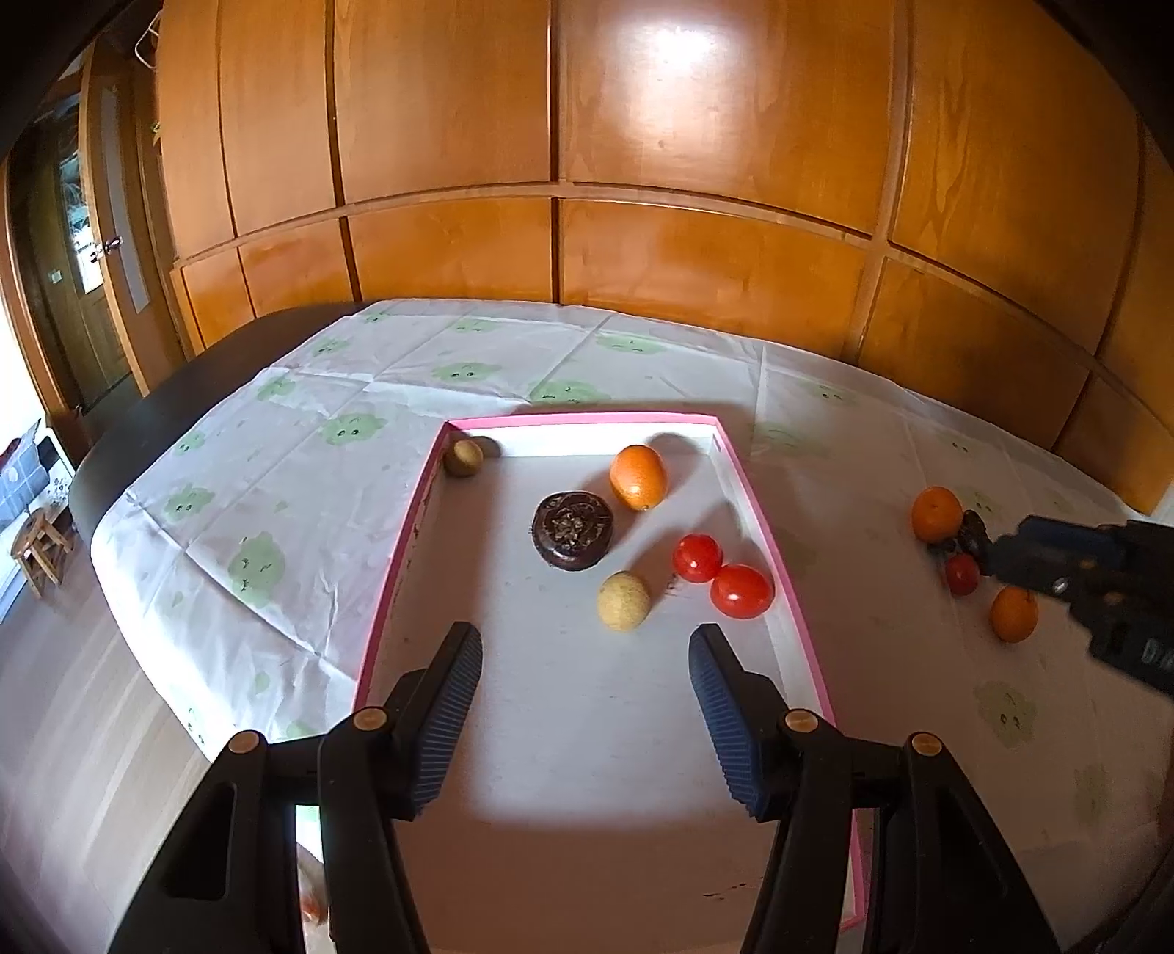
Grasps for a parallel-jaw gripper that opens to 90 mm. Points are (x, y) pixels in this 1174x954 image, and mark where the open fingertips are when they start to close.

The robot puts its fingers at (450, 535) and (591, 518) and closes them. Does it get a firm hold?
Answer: No

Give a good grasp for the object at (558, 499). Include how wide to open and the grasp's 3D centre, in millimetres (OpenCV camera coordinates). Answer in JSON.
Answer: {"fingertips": [[515, 543], [632, 539]], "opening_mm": 63, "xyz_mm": [-5, 16, 241]}

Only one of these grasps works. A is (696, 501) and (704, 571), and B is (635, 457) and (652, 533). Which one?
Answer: B

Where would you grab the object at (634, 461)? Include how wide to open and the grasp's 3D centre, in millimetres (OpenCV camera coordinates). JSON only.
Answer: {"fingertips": [[592, 487], [683, 497]], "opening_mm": 54, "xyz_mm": [32, -11, 267]}

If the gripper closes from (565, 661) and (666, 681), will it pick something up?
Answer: No

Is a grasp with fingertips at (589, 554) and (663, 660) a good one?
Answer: No

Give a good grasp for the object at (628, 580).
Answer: [[576, 607], [670, 618]]

